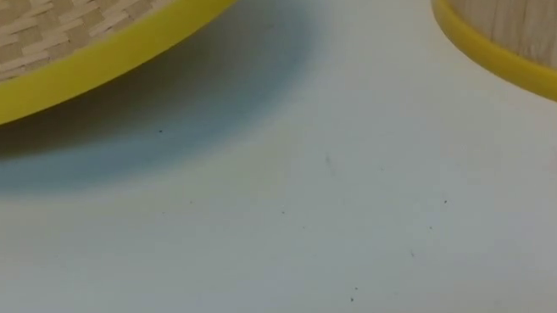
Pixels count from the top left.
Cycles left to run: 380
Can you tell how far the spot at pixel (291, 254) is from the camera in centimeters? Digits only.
31.3
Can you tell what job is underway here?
No clear task is visible, just two partly seen yellow-rimmed items over a pale surface.
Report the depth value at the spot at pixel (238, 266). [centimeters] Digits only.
30.8
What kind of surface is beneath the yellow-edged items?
a plain, pale surface
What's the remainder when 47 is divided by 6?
The remainder is 5, since 6 times 7 is 42.
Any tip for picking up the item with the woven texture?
grip it gently by the rim
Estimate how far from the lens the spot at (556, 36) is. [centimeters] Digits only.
37.9
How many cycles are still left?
380 cycles
